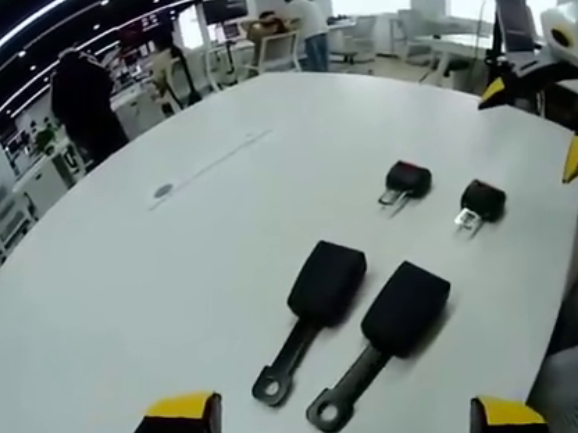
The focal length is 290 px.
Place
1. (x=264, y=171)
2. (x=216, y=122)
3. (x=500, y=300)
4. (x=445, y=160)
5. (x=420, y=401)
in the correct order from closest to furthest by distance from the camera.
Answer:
1. (x=420, y=401)
2. (x=500, y=300)
3. (x=445, y=160)
4. (x=264, y=171)
5. (x=216, y=122)

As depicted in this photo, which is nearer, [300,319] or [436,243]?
[300,319]

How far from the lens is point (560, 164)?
33.4cm

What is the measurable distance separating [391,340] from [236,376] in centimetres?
13.4

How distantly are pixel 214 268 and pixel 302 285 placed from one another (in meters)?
0.124

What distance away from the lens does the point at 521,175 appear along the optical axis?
33.0 centimetres

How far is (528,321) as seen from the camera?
184mm

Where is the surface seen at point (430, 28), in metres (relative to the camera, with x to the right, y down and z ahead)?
(1.448, -2.227, 2.578)

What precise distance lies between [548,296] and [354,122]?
17.49 inches

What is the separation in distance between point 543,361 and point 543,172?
0.314 m

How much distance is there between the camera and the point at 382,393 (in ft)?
0.601

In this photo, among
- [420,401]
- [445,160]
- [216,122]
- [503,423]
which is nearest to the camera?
[503,423]

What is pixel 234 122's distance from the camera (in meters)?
0.678

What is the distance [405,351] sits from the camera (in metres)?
0.198

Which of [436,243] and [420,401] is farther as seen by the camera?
[436,243]

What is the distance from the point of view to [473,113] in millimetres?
507

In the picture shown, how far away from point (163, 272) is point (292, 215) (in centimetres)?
17.8

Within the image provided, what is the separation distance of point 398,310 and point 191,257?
0.832ft

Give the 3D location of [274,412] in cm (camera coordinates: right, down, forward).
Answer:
(-1.7, 15.1, 19.3)

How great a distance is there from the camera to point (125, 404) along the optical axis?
220mm

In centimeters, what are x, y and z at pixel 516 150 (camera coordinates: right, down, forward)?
(37.3, -12.8, 38.1)

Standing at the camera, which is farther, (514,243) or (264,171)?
(264,171)

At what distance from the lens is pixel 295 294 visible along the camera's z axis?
24.7cm
